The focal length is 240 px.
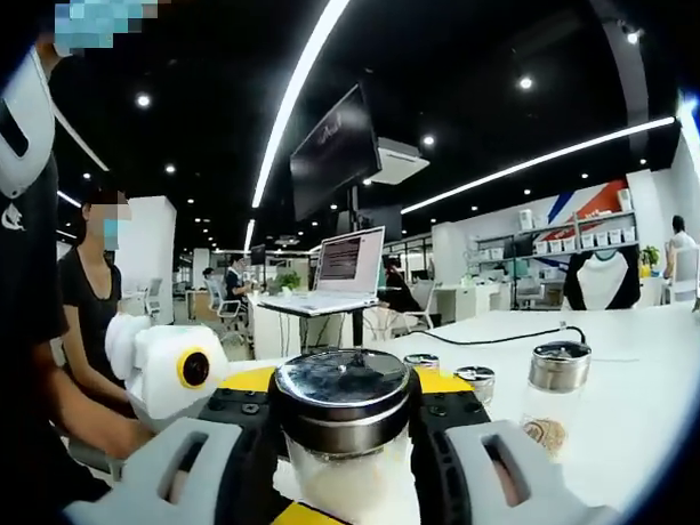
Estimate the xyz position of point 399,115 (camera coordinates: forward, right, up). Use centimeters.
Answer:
(264.5, 64.0, 188.3)

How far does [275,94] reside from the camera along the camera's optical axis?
2.136 meters

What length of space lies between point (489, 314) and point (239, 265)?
3585mm

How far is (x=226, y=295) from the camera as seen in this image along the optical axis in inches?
135.42

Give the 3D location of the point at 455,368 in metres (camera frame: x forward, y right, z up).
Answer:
(0.416, 0.210, -0.210)

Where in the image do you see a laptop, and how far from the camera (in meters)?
(350, 268), 0.857 meters

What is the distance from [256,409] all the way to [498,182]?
5.556 meters

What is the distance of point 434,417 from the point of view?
65 millimetres

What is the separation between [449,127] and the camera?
2771 mm

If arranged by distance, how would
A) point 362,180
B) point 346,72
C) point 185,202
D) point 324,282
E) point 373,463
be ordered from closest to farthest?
point 373,463 → point 362,180 → point 324,282 → point 346,72 → point 185,202

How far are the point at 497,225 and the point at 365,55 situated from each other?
15.155 ft

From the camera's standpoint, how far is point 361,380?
0.086m

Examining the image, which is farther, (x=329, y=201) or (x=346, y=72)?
(x=346, y=72)

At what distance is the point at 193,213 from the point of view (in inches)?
209.10

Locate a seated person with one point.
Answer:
[90,320]

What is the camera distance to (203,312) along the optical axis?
4.732 m

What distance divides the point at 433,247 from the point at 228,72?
5.456 metres

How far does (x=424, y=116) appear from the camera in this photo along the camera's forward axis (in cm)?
262.0

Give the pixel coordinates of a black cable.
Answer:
[495, 341]

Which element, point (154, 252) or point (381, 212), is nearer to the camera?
point (381, 212)
